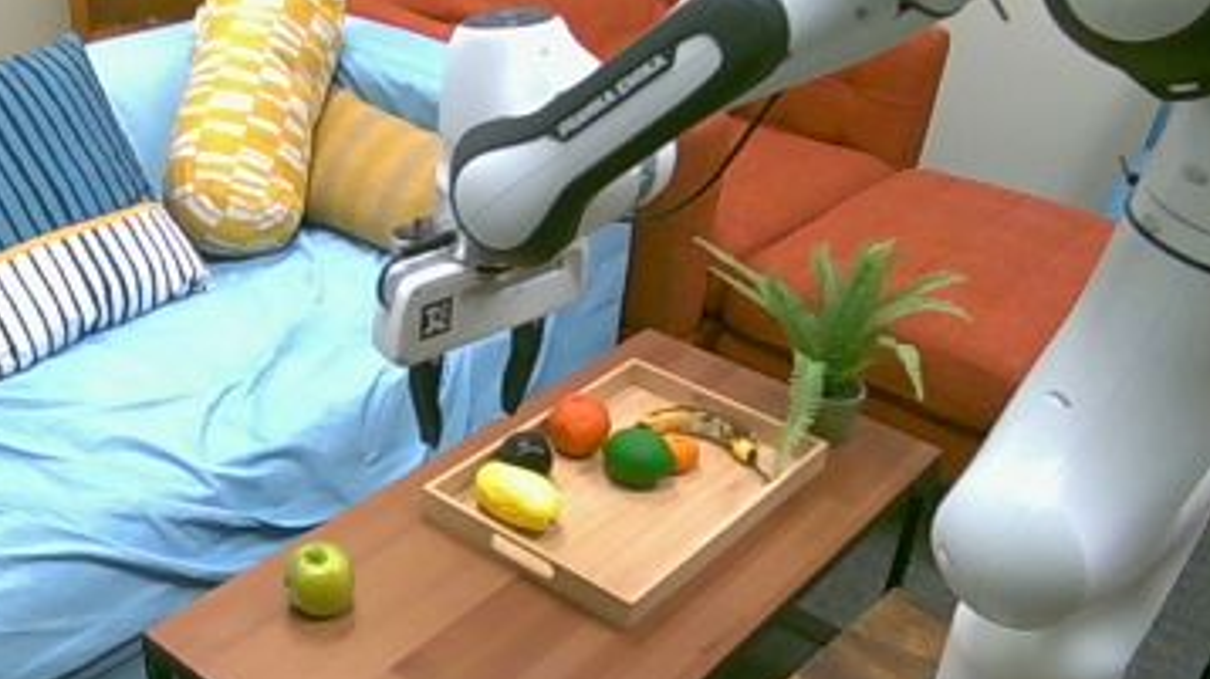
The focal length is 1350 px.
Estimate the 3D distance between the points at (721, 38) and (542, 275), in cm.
35.2
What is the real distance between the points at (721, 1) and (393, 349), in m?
0.37
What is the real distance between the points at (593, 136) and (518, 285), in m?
0.27
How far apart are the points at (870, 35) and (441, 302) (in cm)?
38.2
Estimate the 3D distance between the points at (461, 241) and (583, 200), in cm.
18.0
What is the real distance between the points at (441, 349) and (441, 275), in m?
0.07
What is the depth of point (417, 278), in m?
1.01
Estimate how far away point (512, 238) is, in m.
0.88
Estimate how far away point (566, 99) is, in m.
0.83
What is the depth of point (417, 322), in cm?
103.5
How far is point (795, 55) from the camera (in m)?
0.77
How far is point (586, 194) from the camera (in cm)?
84.9
